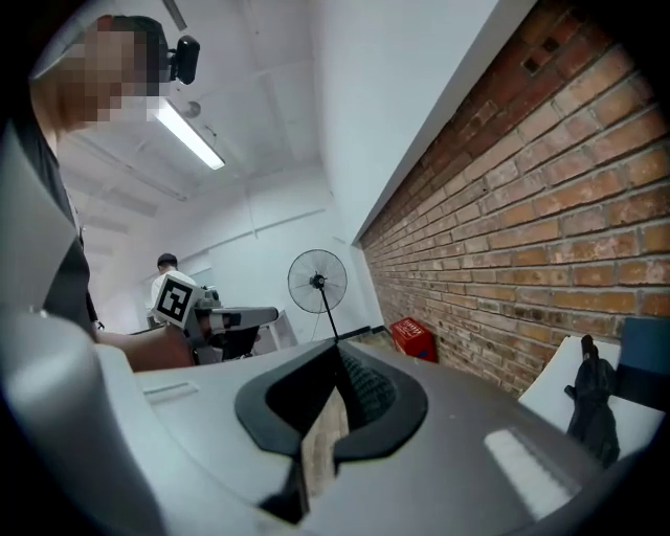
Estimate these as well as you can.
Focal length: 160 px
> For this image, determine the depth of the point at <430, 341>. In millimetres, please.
About 895 millimetres.
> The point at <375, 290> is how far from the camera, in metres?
Maybe 2.322 metres.
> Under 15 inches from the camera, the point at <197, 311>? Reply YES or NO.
YES
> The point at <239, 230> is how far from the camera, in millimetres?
2518 millimetres.
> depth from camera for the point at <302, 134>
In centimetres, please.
About 196.5 centimetres from the camera.
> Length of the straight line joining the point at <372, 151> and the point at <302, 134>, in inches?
Close to 77.6 inches.
